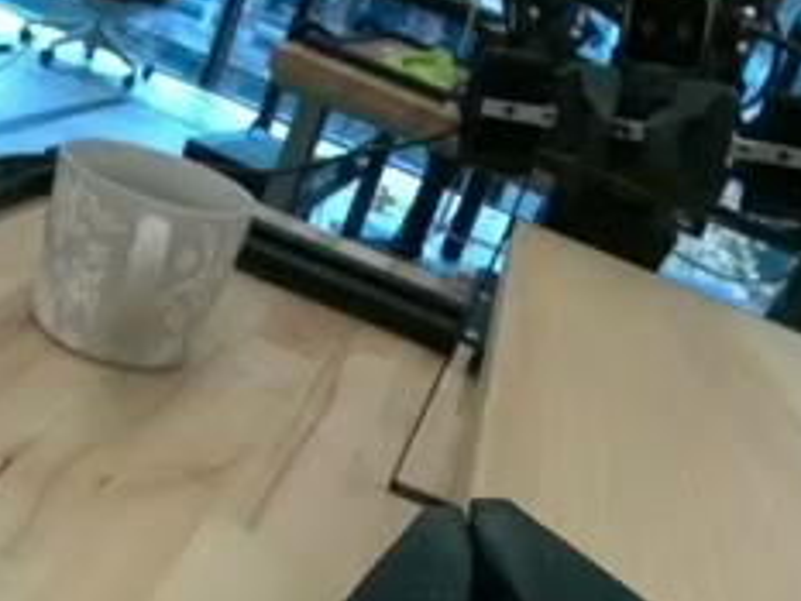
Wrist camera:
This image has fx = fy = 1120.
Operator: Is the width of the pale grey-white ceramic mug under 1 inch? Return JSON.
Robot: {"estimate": false}
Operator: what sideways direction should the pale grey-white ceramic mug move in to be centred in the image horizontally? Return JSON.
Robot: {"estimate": "right"}
